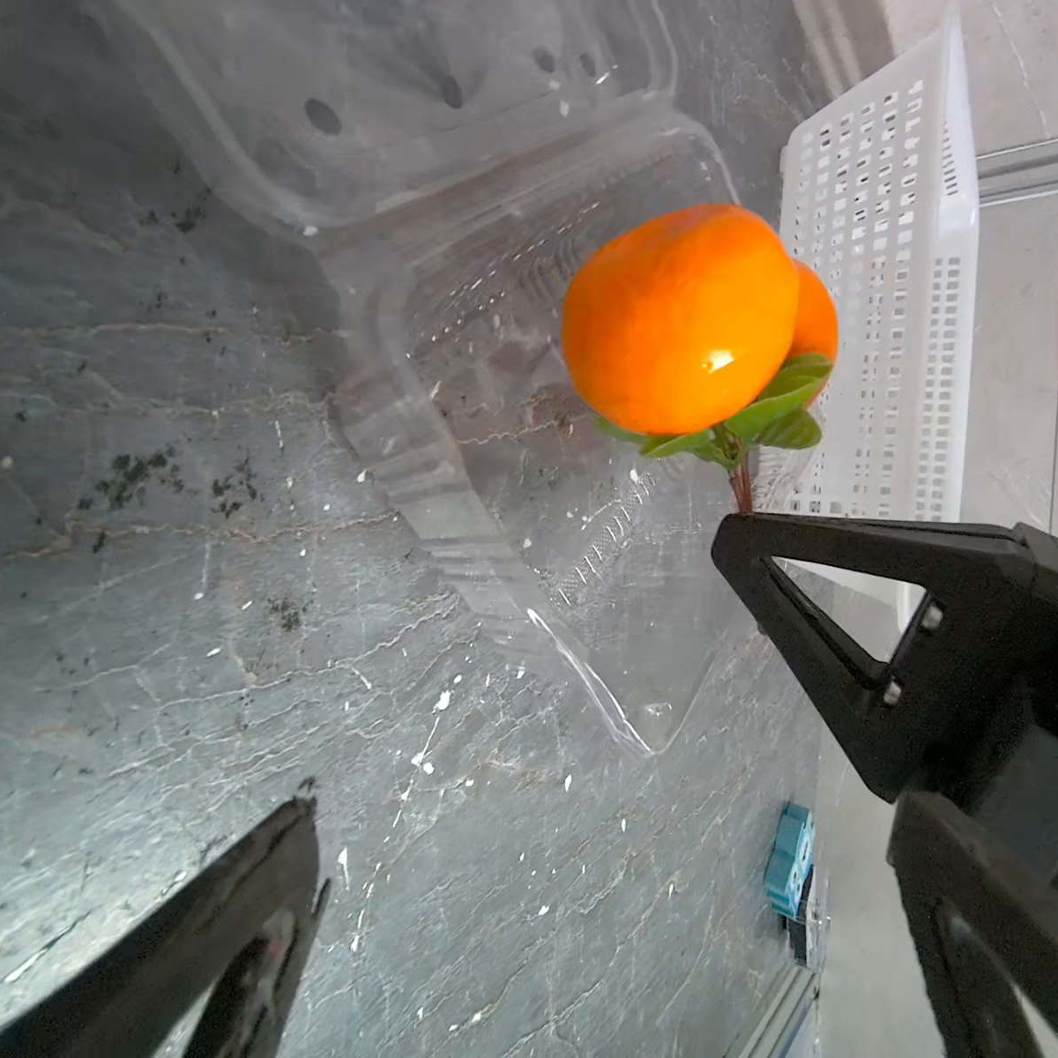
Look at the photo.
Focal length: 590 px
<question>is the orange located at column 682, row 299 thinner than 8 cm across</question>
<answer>yes</answer>
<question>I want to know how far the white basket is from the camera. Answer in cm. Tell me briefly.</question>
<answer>34.8 cm from the camera.</answer>
